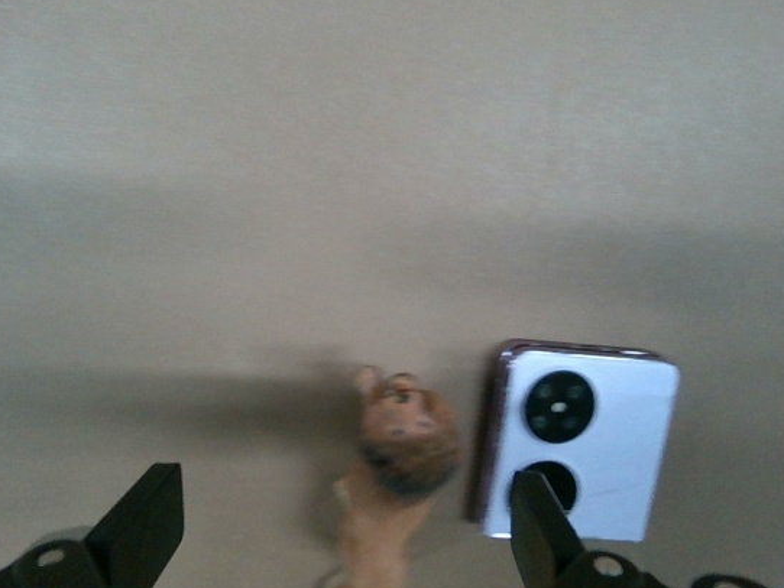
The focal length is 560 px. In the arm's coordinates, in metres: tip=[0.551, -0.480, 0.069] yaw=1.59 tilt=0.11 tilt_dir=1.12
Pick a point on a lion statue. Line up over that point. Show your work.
Lion statue: at (389, 480)
Spot straight below the gripper: (341, 415)
Error right in the picture ≈ 0.013 m
Error up in the picture ≈ 0.003 m
Picture right, in the arm's axes = (cos(yaw), sin(yaw)) = (cos(1.59), sin(1.59)) = (-0.019, 1.000)
Picture up, in the arm's axes = (-sin(yaw), cos(yaw)) = (-1.000, -0.019)
Move = error right · picture right + error up · picture up = 0.013 · (-0.019, 1.000) + 0.003 · (-1.000, -0.019) = (-0.003, 0.013) m
New position = tip + move = (0.551, -0.480) + (-0.003, 0.013) = (0.548, -0.467) m
Length of the move = √((-0.003)² + 0.013²) = 0.013 m
Lined up already (within 0.02 m)? 0.013 < 0.02, so yes
